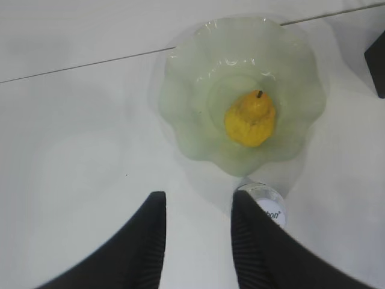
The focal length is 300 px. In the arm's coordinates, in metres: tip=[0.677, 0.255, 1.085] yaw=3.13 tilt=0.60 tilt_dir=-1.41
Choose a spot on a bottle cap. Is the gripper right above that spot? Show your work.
Bottle cap: pixel (269, 205)
Where the gripper would land: (221, 205)
Gap right in the picture ≈ 0.046 m
Gap up in the picture ≈ 0.002 m
Picture right, in the arm's axes = (cos(yaw), sin(yaw)) = (cos(3.13), sin(3.13)) = (-1.000, 0.012)
Picture up, in the arm's axes = (-sin(yaw), cos(yaw)) = (-0.012, -1.000)
Move = gap right · picture right + gap up · picture up = 0.046 · (-1.000, 0.012) + 0.002 · (-0.012, -1.000) = (-0.046, -0.001) m
Target = tip + move = (0.677, 0.255) + (-0.046, -0.001) = (0.631, 0.254) m
Length of the move = √((-0.046)² + (-0.001)²) = 0.046 m
Lined up (within 0.02 m)? 0.046 ≥ 0.02, so no
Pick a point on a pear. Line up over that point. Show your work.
Pear: pixel (250, 119)
Where the gripper would land: (221, 205)
Gap right in the picture ≈ 0.041 m
Gap up in the picture ≈ 0.104 m
Picture right, in the arm's axes = (cos(yaw), sin(yaw)) = (cos(3.13), sin(3.13)) = (-1.000, 0.012)
Picture up, in the arm's axes = (-sin(yaw), cos(yaw)) = (-0.012, -1.000)
Move = gap right · picture right + gap up · picture up = 0.041 · (-1.000, 0.012) + 0.104 · (-0.012, -1.000) = (-0.042, -0.104) m
Target = tip + move = (0.677, 0.255) + (-0.042, -0.104) = (0.635, 0.151) m
Length of the move = √((-0.042)² + (-0.104)²) = 0.112 m
Lined up already (within 0.02 m)? 0.112 ≥ 0.02, so no
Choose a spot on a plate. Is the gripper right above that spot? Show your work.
Plate: pixel (180, 97)
Where the gripper would land: (221, 205)
Gap right in the picture ≈ -0.055 m
Gap up in the picture ≈ 0.152 m
Picture right, in the arm's axes = (cos(yaw), sin(yaw)) = (cos(3.13), sin(3.13)) = (-1.000, 0.012)
Picture up, in the arm's axes = (-sin(yaw), cos(yaw)) = (-0.012, -1.000)
Move = gap right · picture right + gap up · picture up = -0.055 · (-1.000, 0.012) + 0.152 · (-0.012, -1.000) = (0.053, -0.153) m
Target = tip + move = (0.677, 0.255) + (0.053, -0.153) = (0.730, 0.102) m
Length of the move = √(0.053² + (-0.153)²) = 0.162 m
Lined up (within 0.02 m)? 0.162 ≥ 0.02, so no
